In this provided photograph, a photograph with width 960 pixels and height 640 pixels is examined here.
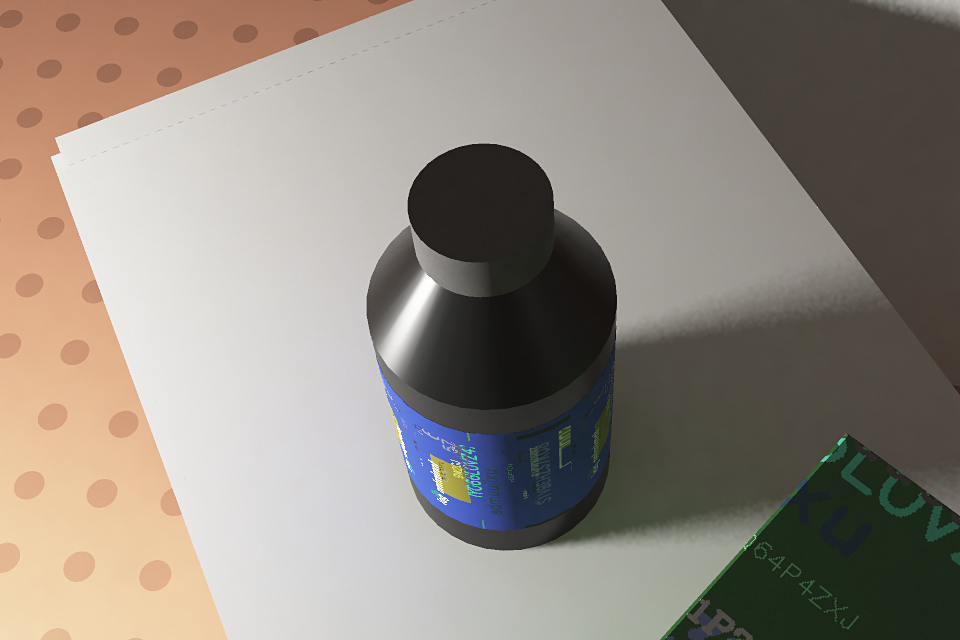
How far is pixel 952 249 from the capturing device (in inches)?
23.10

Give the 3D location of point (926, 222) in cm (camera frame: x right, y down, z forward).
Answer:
(19.7, -4.3, 57.4)

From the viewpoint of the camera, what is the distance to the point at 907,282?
0.616 m

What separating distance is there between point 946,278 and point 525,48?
0.266 metres

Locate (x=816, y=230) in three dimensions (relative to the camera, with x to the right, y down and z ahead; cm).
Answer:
(10.4, -2.8, 40.3)

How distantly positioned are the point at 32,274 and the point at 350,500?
46.4cm

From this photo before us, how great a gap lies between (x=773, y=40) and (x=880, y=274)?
0.533ft

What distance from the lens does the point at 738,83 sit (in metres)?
0.525

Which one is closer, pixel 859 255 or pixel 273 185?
pixel 273 185

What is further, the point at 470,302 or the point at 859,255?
the point at 859,255

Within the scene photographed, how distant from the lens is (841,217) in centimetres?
58.5

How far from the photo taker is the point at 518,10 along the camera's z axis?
458 millimetres

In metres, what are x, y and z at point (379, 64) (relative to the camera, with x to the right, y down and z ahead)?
(-0.035, -0.088, 0.450)

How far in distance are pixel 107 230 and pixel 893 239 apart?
35.1 centimetres

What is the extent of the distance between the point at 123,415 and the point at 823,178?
391mm

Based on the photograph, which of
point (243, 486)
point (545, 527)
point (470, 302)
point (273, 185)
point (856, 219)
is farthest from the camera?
point (856, 219)

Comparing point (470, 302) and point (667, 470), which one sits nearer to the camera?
point (470, 302)

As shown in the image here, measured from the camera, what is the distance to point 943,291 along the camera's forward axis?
616 mm

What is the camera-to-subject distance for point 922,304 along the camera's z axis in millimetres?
629

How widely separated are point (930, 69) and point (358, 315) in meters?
0.249

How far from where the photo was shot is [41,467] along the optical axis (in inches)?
27.52

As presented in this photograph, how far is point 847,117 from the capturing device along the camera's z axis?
0.528m

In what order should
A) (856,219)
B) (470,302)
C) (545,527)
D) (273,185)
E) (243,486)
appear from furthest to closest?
(856,219), (273,185), (243,486), (545,527), (470,302)
